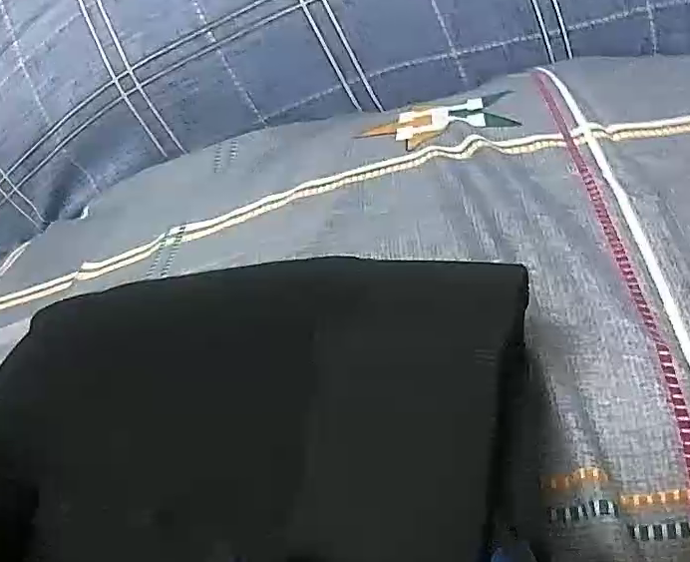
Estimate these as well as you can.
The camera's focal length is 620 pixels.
Relative to the camera, the surface at (507, 230) sits at a depth of 25.2 cm.
The image puts the surface at (204, 293) at a depth of 19.4 cm.
The image puts the surface at (216, 281) at a depth of 19.7 cm.
When the surface at (688, 234) and the surface at (6, 342) are compared by distance to the camera, the closer is the surface at (688, 234).
The surface at (543, 267) sits 22.8 cm from the camera.
